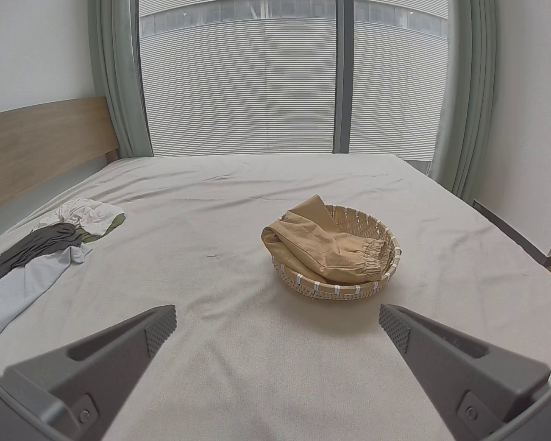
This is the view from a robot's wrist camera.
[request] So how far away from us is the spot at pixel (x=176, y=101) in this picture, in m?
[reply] It's 1.307 m away.
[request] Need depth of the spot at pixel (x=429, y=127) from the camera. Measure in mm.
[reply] Approximately 1218 mm.
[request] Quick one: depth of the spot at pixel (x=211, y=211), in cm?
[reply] It's roughly 70.3 cm from the lens.
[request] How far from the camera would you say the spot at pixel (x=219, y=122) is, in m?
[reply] The spot at pixel (x=219, y=122) sits about 1.379 m away.
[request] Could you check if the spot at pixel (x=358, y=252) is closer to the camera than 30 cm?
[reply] No.
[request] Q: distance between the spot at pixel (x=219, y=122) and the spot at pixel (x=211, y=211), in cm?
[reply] They're about 94.2 cm apart.
